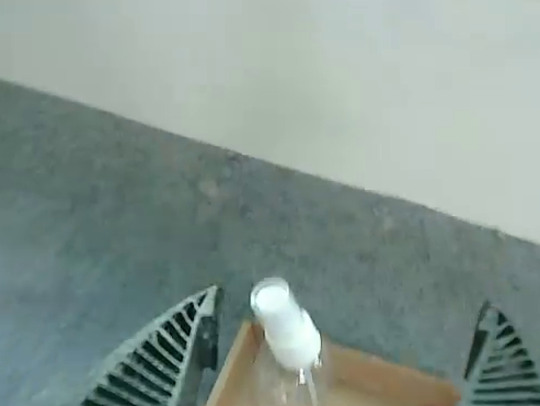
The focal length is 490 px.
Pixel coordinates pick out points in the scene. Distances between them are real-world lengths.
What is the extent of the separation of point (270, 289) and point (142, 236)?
218 millimetres

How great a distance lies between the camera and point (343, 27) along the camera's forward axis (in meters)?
0.331

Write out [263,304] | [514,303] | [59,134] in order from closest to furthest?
[263,304] → [514,303] → [59,134]

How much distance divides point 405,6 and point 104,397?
11.38 inches

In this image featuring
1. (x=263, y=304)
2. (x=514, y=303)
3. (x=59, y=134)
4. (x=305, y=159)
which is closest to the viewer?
(x=263, y=304)

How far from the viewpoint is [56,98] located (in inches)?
20.05

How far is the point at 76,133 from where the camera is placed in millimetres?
476

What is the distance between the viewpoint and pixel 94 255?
1.278 feet

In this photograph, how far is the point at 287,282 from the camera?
0.374 m

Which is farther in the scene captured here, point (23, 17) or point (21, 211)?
point (23, 17)

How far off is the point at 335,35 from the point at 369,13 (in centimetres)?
2.9

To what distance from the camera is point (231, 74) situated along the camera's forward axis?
0.399m

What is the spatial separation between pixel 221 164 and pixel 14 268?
0.188 metres

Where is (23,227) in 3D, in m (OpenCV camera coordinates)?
(-0.201, 0.020, 0.406)

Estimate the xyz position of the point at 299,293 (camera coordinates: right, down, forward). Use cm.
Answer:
(2.2, 6.7, 36.7)

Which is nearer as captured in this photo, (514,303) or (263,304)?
(263,304)

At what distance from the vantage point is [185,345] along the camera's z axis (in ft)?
0.329

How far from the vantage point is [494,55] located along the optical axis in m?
0.302

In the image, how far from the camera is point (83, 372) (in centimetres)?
33.1

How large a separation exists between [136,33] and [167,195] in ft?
0.447

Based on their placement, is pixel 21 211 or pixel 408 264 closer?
pixel 408 264

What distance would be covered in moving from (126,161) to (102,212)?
59 millimetres

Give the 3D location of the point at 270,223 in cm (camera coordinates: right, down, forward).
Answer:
(0.0, 1.7, 40.9)
